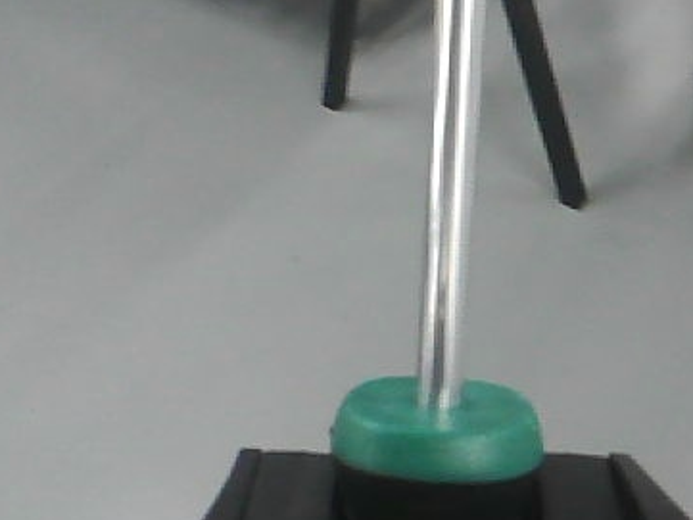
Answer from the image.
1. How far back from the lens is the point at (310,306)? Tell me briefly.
In this image, the depth of the point at (310,306) is roughly 156.8 cm.
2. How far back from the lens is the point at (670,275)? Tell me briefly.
In this image, the depth of the point at (670,275) is roughly 152.5 cm.
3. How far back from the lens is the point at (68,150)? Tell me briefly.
In this image, the depth of the point at (68,150) is roughly 189.2 cm.
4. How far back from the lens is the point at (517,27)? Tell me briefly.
In this image, the depth of the point at (517,27) is roughly 143.9 cm.
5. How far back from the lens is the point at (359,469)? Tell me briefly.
In this image, the depth of the point at (359,469) is roughly 10.1 cm.
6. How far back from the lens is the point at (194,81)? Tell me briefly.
In this image, the depth of the point at (194,81) is roughly 200.3 cm.
